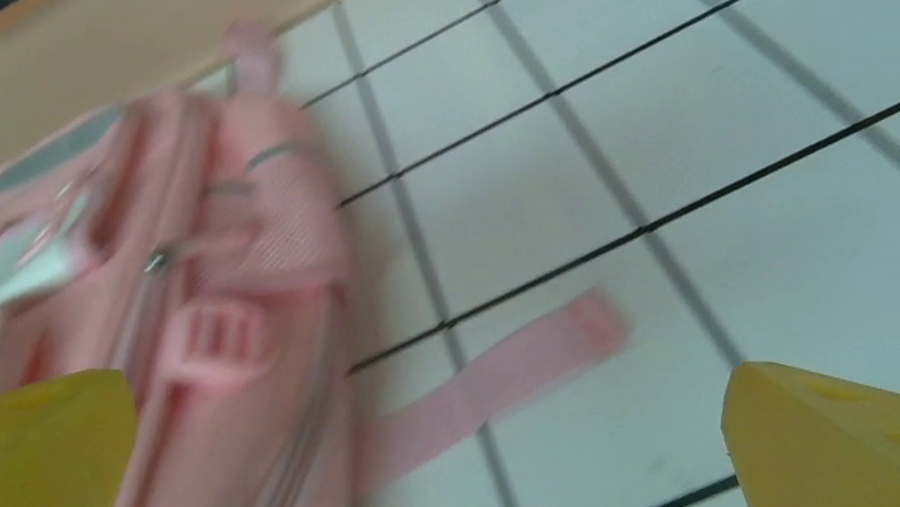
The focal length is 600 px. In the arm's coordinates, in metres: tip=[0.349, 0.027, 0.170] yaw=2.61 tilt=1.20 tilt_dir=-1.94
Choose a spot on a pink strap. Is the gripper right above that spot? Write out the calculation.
Pink strap: at (582, 334)
Going straight down, the gripper lands: below the picture
Offset right in the picture ≈ 0.005 m
Offset up in the picture ≈ 0.078 m
Picture right, in the arm's axes = (cos(yaw), sin(yaw)) = (cos(2.61), sin(2.61)) = (-0.862, 0.507)
Picture up, in the arm's axes = (-sin(yaw), cos(yaw)) = (-0.507, -0.862)
Move = offset right × picture right + offset up × picture up = 0.005 × (-0.862, 0.507) + 0.078 × (-0.507, -0.862) = (-0.044, -0.065) m
New position = tip + move = (0.349, 0.027) + (-0.044, -0.065) = (0.305, -0.038) m
Distance to move = √((-0.044)² + (-0.065)²) = 0.078 m
Lined up (within 0.02 m)? 0.078 ≥ 0.02, so no
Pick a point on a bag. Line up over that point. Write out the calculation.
Bag: at (163, 246)
Going straight down, the gripper lands: below the picture
Offset right in the picture ≈ -0.146 m
Offset up in the picture ≈ 0.109 m
Picture right, in the arm's axes = (cos(yaw), sin(yaw)) = (cos(2.61), sin(2.61)) = (-0.862, 0.507)
Picture up, in the arm's axes = (-sin(yaw), cos(yaw)) = (-0.507, -0.862)
Move = offset right × picture right + offset up × picture up = -0.146 × (-0.862, 0.507) + 0.109 × (-0.507, -0.862) = (0.071, -0.168) m
New position = tip + move = (0.349, 0.027) + (0.071, -0.168) = (0.420, -0.141) m
Distance to move = √(0.071² + (-0.168)²) = 0.182 m
Lined up before moving (within 0.02 m)? 0.182 ≥ 0.02, so no
